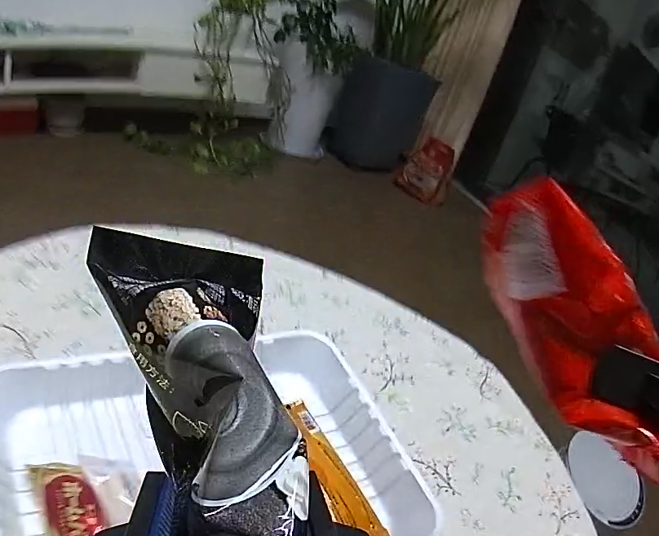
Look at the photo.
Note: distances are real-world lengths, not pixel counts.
**Question:** What distance separates the spot at <473, 274> from the spot at <103, 451>?
**Answer:** about 1.78 meters

**Question:** Please tell me the depth of the spot at <473, 274> as seen from the camera.
**Answer:** about 1.92 meters

**Question:** Figure out whether the spot at <414, 94> or the spot at <103, 451> is nearer the camera.
**Answer:** the spot at <103, 451>

**Question:** How far back from the lens is the spot at <389, 383>?
**Answer:** about 0.45 meters

**Question:** How far from the camera would you say the spot at <379, 272> is?
**Answer:** about 1.64 meters

**Question:** Estimate the distance between the camera and the spot at <582, 103>.
**Answer:** about 2.38 meters

